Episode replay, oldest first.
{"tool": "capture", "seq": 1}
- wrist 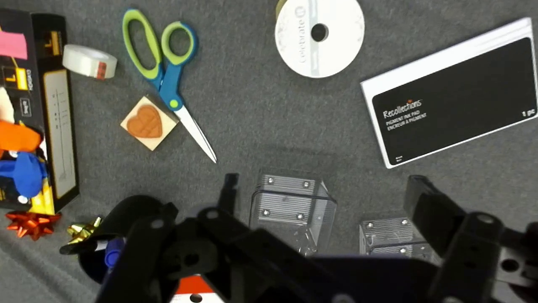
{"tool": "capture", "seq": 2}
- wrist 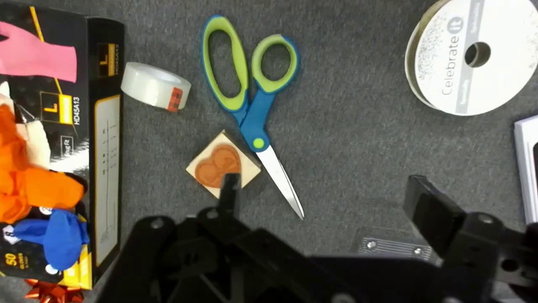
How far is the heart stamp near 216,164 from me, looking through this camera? 28.4 centimetres
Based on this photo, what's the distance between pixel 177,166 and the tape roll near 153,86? 9.7 centimetres
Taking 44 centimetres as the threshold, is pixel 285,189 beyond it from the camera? no
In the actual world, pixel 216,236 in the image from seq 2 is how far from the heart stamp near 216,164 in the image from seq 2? 18.4 centimetres
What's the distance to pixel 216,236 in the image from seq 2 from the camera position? 10.3 centimetres
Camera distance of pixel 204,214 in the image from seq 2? 11.5 centimetres
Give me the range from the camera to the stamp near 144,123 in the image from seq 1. 38.3 centimetres
